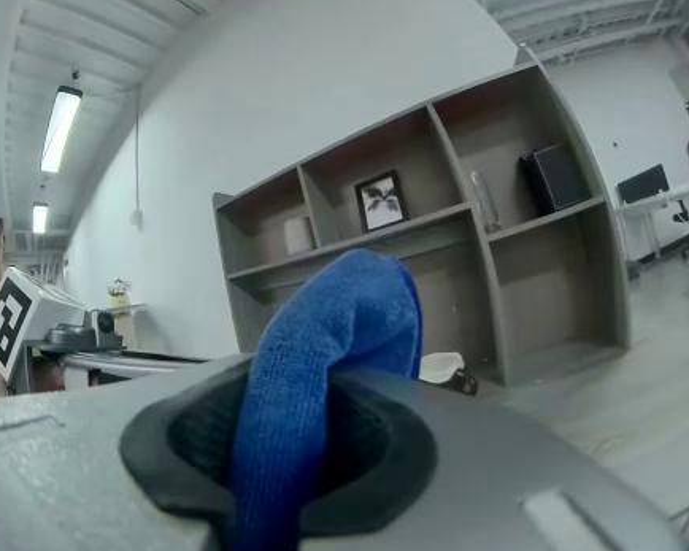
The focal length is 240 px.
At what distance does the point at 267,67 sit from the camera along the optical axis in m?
0.702

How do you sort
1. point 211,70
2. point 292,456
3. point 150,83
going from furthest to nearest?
point 150,83
point 211,70
point 292,456

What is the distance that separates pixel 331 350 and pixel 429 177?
1.852 feet

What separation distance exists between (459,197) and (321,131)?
45.5 cm

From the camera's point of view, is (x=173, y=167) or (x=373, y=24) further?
(x=173, y=167)

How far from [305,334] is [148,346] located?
1710 millimetres

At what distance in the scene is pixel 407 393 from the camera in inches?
3.13

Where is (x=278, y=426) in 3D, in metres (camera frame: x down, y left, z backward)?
(0.053, 0.020, -0.075)

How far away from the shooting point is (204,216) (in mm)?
896

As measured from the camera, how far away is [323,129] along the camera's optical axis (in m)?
0.656

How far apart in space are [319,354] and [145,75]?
253.5 centimetres

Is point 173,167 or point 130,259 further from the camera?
point 130,259

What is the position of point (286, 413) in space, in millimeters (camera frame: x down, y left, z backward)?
(48, 18, -77)

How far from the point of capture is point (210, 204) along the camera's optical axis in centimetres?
87.5

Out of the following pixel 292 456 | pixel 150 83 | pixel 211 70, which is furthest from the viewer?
pixel 150 83

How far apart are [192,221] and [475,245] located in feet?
3.522

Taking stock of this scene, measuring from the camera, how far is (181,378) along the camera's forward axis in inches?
2.78

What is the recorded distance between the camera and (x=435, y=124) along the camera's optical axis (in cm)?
41.1

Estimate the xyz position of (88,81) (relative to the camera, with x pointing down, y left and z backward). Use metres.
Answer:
(-1.551, 2.011, -0.823)

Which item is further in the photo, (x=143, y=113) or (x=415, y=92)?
(x=143, y=113)

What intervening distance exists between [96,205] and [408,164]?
294.0cm

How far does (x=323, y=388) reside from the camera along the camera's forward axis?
0.087m

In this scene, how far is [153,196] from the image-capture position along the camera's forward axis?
1071 millimetres
